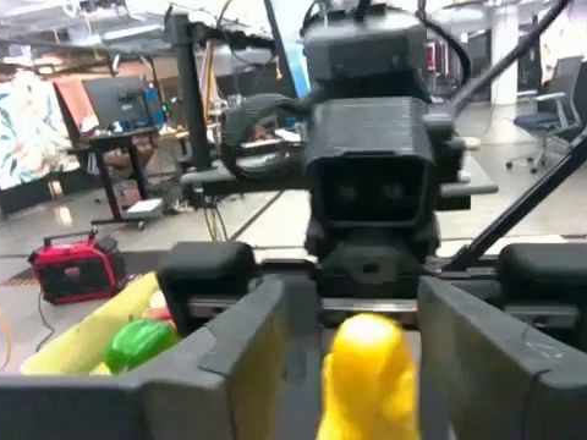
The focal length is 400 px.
* **farther from viewpoint the corn located at <371, 366> vs the point at <198, 108>:** the point at <198, 108>
* **the point at <560, 215> camera distance:** 9.3 ft
* **depth to the point at <122, 128>:** 12.9 ft
* **the point at <159, 230> z distance from camera:** 13.0 ft
* **viewer distance to the point at <514, 128>:** 14.7 ft
